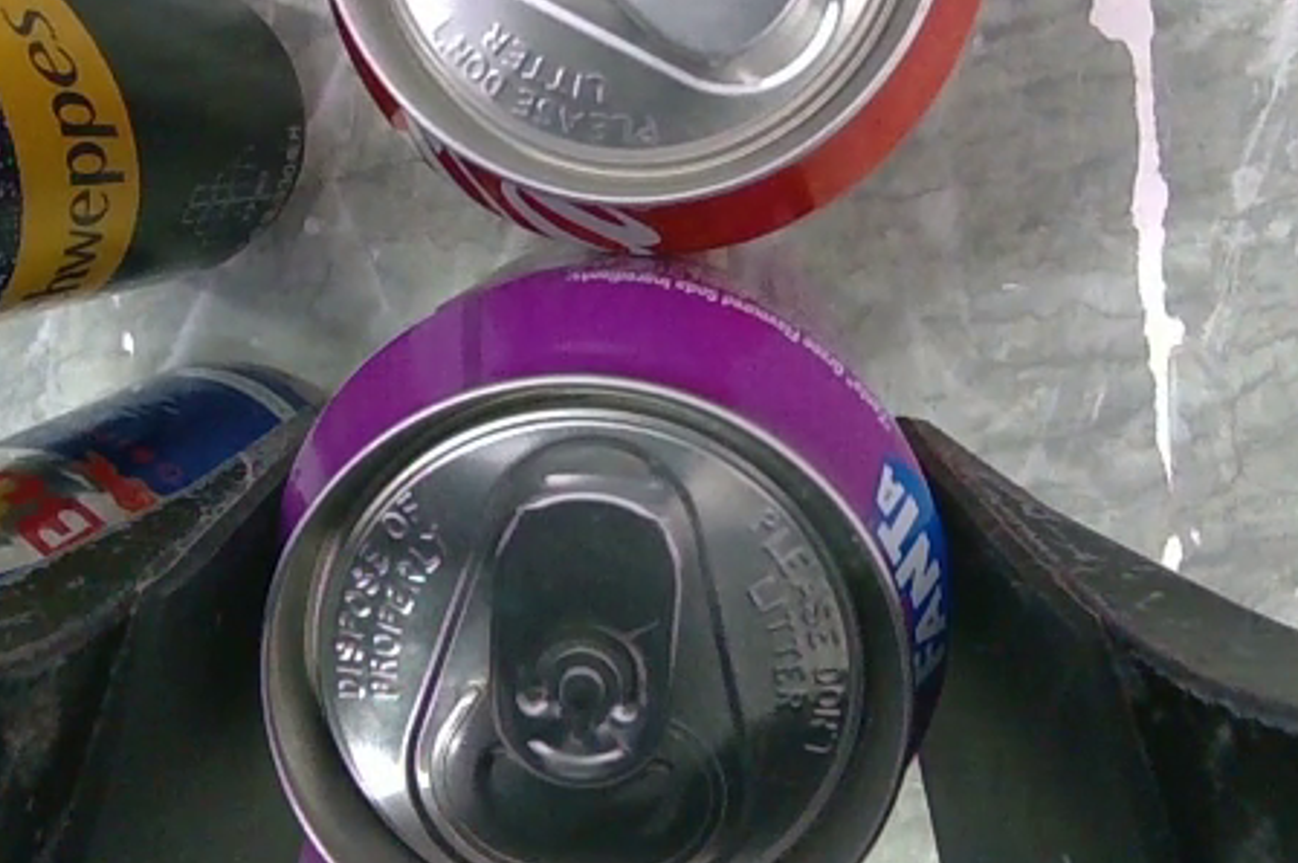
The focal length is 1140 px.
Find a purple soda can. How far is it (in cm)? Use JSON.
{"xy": [612, 600], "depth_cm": 9.3}
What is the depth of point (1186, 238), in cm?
20.3
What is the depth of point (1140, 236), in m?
0.204
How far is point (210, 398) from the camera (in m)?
0.200
